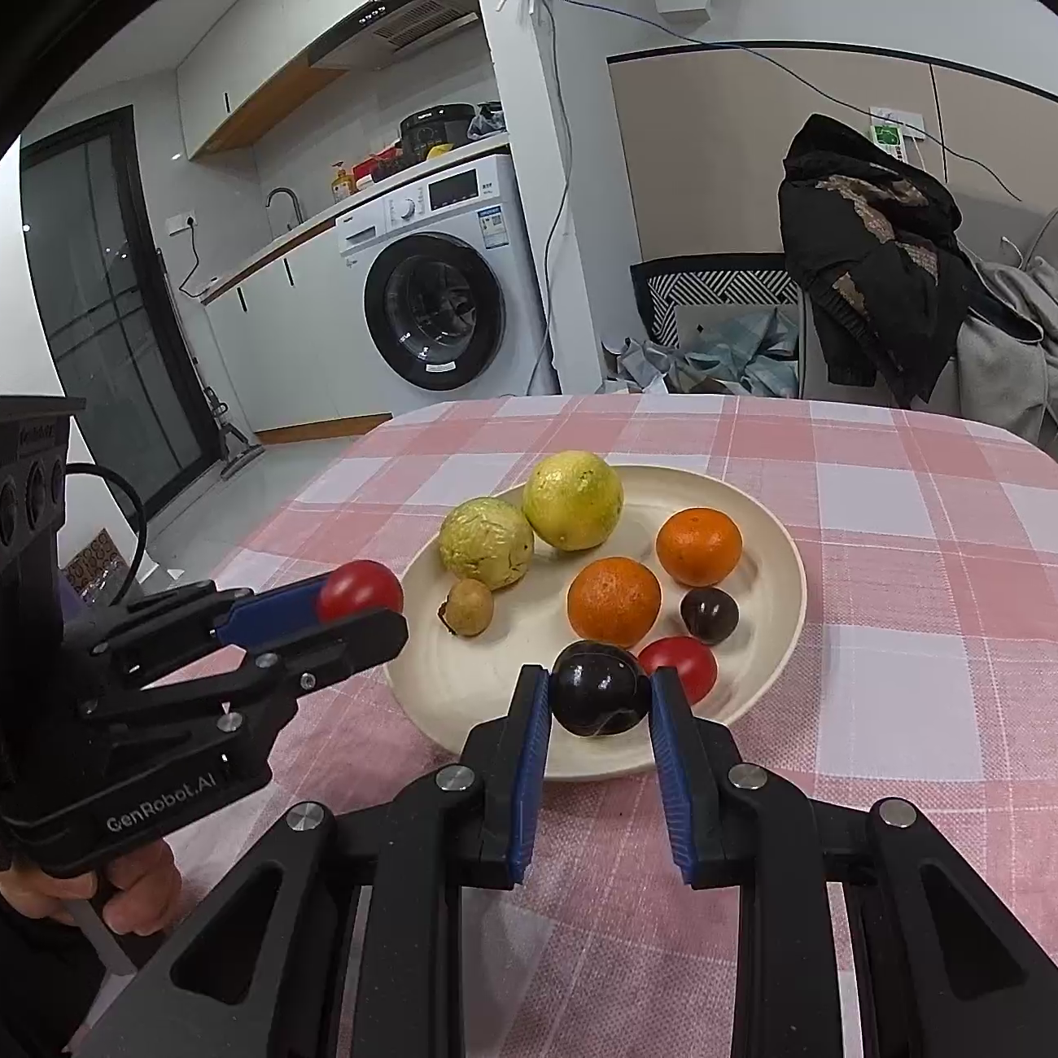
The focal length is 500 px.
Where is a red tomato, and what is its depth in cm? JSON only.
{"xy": [688, 655], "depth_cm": 17.6}
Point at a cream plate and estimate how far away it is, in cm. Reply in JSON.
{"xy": [449, 684], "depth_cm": 21.7}
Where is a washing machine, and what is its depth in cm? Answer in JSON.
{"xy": [440, 262], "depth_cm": 112.6}
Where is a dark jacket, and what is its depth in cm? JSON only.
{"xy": [869, 244], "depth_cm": 60.2}
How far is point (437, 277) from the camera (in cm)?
135.0
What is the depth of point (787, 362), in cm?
141.0
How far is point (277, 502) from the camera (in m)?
1.557
